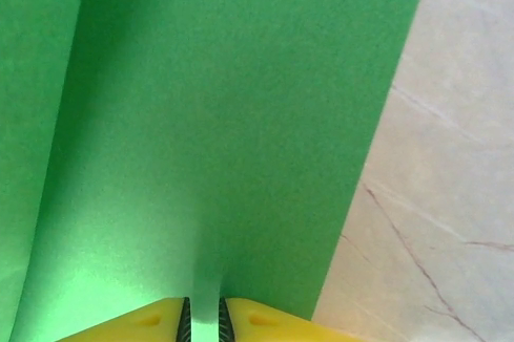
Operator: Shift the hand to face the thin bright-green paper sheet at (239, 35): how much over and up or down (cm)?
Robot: right 0.5 cm, then up 6.2 cm
